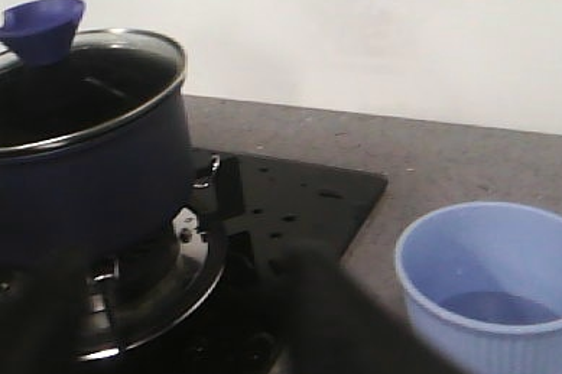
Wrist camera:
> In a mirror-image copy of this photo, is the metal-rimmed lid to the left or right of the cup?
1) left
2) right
2
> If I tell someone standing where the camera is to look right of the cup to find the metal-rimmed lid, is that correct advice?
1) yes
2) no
2
